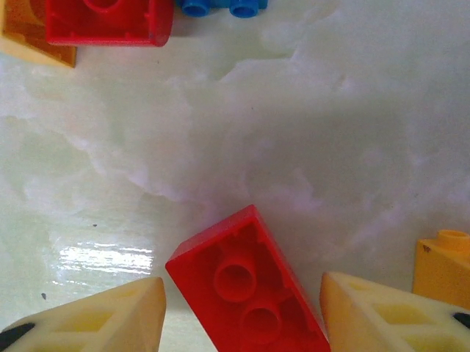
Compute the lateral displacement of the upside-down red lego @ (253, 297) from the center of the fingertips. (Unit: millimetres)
4 millimetres to the right

